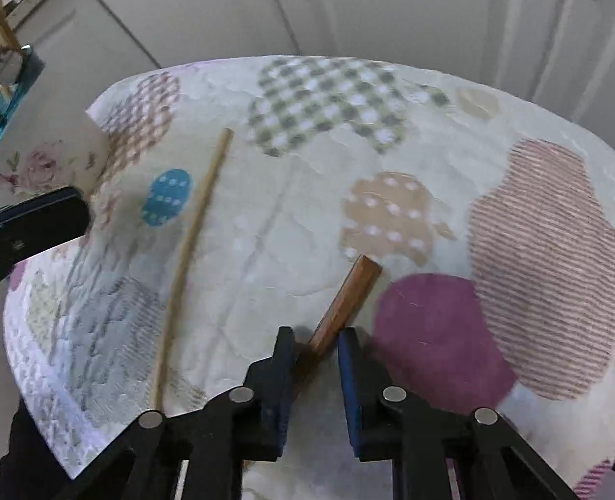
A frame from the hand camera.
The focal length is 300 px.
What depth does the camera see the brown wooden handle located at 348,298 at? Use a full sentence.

The estimated depth of the brown wooden handle located at 348,298 from the camera is 5 in.

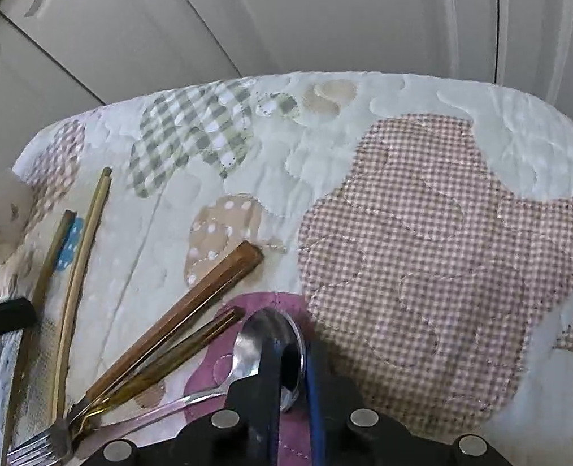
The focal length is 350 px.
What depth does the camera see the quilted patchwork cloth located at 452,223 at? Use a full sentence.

The estimated depth of the quilted patchwork cloth located at 452,223 from the camera is 5 in.

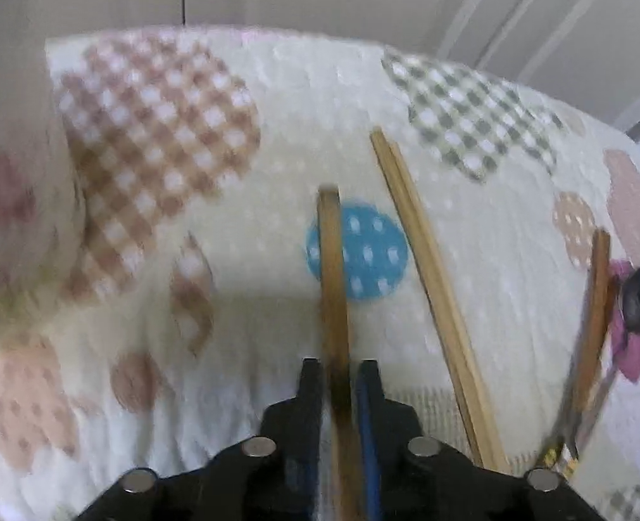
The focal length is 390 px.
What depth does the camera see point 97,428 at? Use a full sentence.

The estimated depth of point 97,428 from the camera is 4 in.

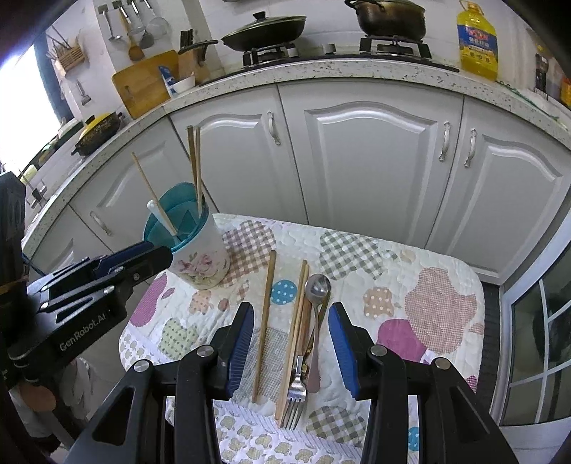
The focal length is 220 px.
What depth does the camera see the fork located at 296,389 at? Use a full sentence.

The estimated depth of the fork located at 296,389 from the camera is 9 in.

